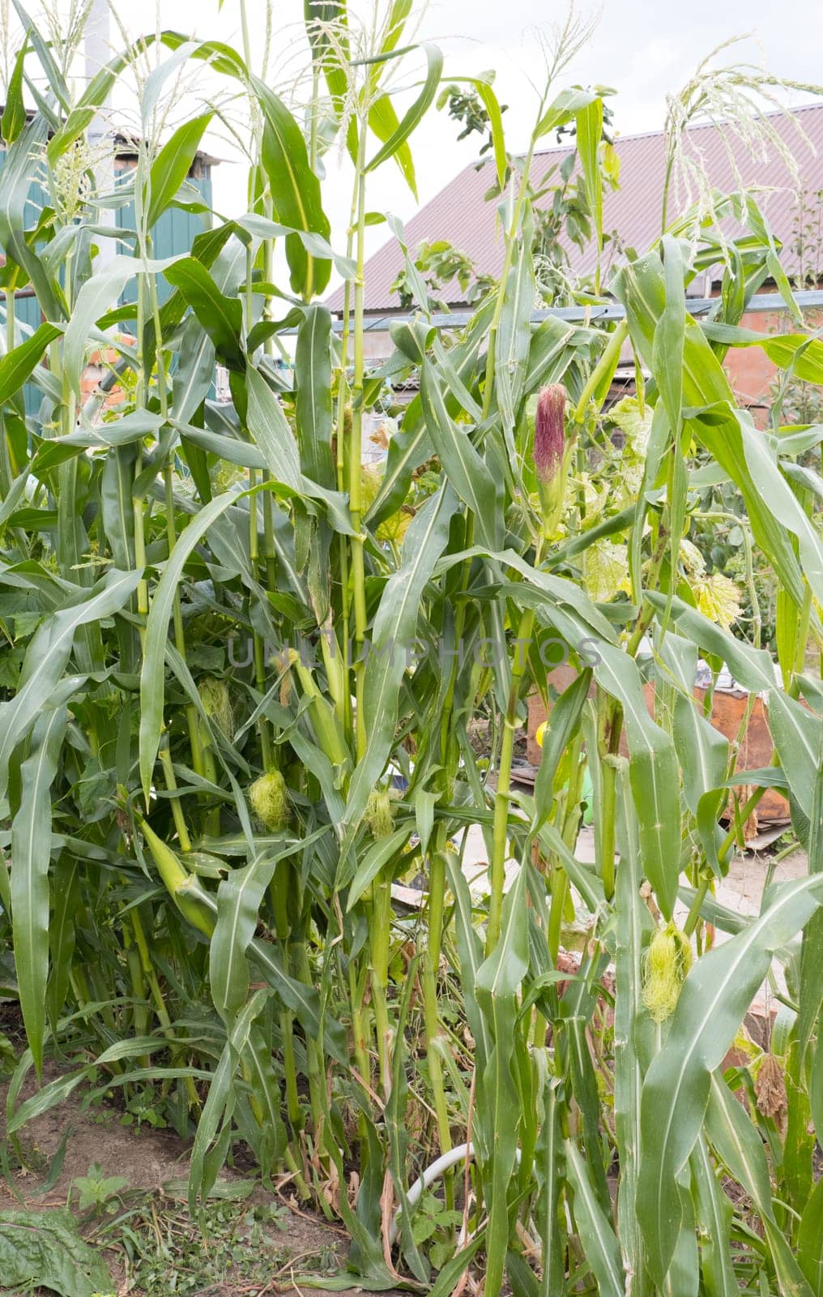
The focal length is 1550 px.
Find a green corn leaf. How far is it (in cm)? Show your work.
Location: (630, 1028)
Opposite edges: (622, 759), (641, 1292)
Size in pixels = √((641 - 622)² + (1292 - 759)²) = 533 px
Actual size ≈ 64.5 cm
Distance = focal length · actual size / size in pixels = 1550 · 64.5 / 533 = 187.6 cm
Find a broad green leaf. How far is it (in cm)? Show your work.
Location: (36, 875)
Opposite edges: (38, 1072), (45, 713)
Size in pixels = √((45 - 38)² + (1072 - 713)²) = 359 px
Actual size ≈ 49.6 cm
Distance = focal length · actual size / size in pixels = 1550 · 49.6 / 359 = 214.2 cm
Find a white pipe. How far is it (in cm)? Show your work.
Location: (432, 1178)
Opposite edges: (389, 1227), (472, 1145)
Size in pixels = √((472 - 389)² + (1227 - 1145)²) = 117 px
Actual size ≈ 17.3 cm
Distance = focal length · actual size / size in pixels = 1550 · 17.3 / 117 = 229.2 cm
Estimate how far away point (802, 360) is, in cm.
206.0
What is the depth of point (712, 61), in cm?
191.7
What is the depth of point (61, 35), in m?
2.421
